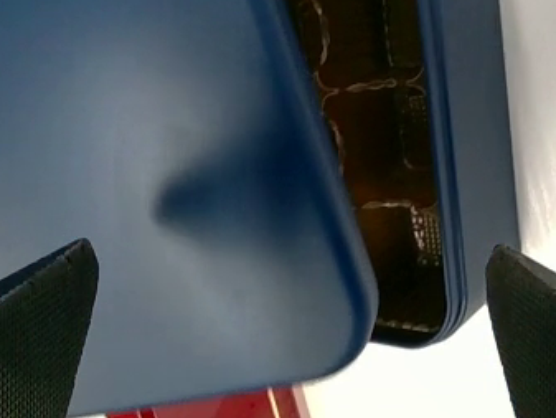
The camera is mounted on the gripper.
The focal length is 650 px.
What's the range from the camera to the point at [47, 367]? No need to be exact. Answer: 12 centimetres
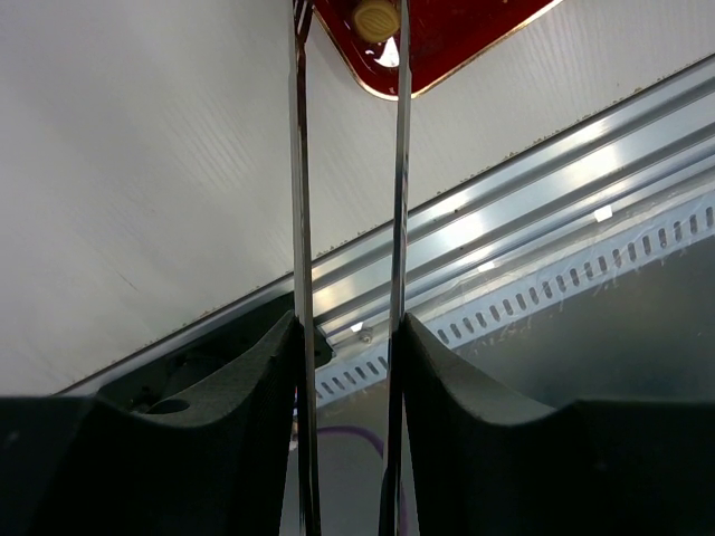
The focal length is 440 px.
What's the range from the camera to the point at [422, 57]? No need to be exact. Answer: 24 centimetres
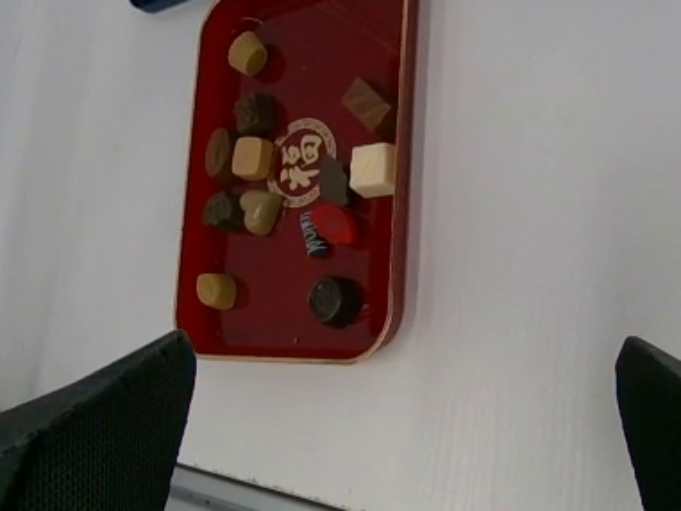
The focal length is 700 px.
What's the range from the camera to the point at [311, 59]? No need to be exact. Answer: 44 centimetres
